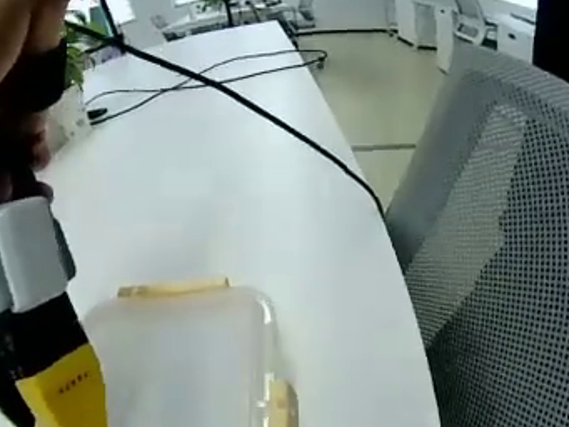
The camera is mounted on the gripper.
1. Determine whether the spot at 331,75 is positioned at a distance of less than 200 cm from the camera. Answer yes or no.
no
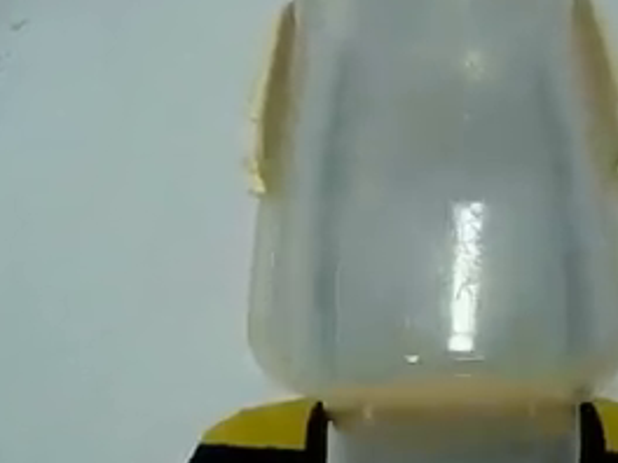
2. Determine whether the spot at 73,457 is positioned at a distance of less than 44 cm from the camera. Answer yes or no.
yes
